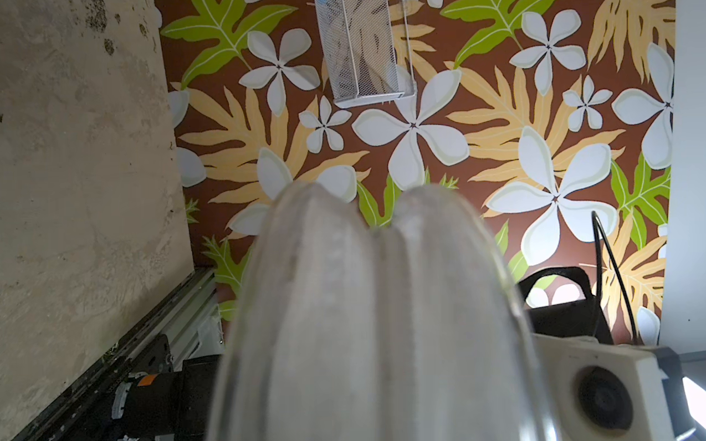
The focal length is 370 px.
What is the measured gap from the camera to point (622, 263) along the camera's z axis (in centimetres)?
73.9

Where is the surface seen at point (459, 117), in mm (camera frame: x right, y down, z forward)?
(203, -185, 681)

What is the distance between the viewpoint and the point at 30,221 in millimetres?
364

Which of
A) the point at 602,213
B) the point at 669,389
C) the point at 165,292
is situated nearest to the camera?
the point at 669,389

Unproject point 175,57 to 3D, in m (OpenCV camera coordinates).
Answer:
(-0.316, -0.277, 0.679)

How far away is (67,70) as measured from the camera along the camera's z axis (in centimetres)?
41.0

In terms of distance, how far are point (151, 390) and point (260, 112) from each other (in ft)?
1.45

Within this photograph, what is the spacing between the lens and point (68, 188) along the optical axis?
0.41 meters

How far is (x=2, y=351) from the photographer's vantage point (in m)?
0.34

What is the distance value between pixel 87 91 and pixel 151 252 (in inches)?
8.44

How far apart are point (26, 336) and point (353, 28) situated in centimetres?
58.4

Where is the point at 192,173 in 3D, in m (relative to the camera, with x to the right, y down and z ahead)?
(-0.300, -0.086, 0.724)

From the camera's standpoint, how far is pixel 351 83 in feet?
2.05

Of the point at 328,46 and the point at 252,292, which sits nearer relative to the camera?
the point at 252,292

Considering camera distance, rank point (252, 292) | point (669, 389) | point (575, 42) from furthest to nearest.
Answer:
1. point (575, 42)
2. point (669, 389)
3. point (252, 292)

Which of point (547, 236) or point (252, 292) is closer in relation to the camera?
point (252, 292)

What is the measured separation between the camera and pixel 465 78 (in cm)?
66.6

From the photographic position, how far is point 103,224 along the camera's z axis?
46.0 centimetres

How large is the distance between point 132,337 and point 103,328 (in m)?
0.06

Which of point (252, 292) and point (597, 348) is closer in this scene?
point (252, 292)

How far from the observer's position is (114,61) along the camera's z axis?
19.24 inches

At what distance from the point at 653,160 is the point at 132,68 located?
92.3 cm

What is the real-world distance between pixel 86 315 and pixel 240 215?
13.14 inches
